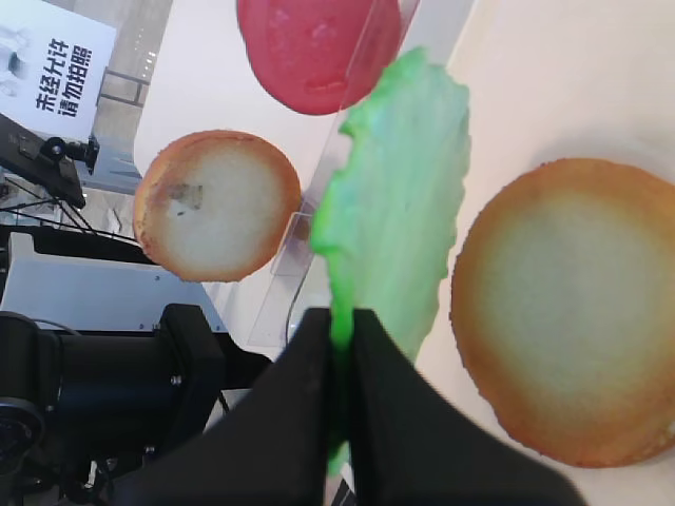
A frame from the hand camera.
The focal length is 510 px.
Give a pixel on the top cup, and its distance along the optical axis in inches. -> Not in this picture
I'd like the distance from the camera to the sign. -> 95.9in
